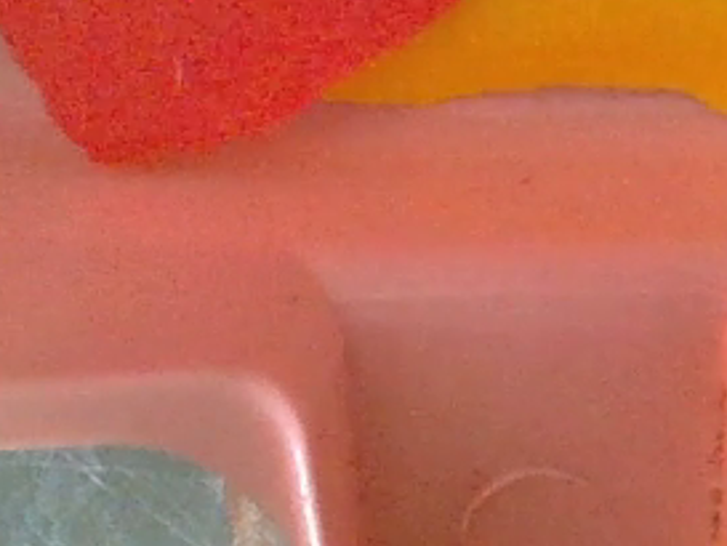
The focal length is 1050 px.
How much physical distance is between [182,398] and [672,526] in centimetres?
3.1

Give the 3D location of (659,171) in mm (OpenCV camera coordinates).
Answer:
(20, -7, 67)

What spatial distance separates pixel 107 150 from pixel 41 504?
56 mm

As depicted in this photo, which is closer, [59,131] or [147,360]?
[147,360]

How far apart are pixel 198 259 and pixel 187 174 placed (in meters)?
0.010

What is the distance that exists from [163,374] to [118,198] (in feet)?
0.066

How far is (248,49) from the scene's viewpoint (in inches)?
2.77

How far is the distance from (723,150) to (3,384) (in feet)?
0.153

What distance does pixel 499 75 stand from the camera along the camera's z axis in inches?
2.85

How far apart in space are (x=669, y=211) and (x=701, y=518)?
0.063 feet

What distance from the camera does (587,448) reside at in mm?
62

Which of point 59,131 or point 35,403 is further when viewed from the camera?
point 59,131

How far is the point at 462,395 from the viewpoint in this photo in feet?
0.205

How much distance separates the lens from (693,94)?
7.1cm

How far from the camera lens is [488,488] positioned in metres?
0.065

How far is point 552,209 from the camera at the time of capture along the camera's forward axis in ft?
0.213

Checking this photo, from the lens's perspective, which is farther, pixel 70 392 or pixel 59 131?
pixel 59 131

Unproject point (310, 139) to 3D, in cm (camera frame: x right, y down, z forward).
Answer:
(-0.3, -0.9, 7.4)

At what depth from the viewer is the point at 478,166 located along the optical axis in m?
0.070

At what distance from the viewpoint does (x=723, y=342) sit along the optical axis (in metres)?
0.058

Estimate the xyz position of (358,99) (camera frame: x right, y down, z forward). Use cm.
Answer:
(0.0, -1.2, 7.6)
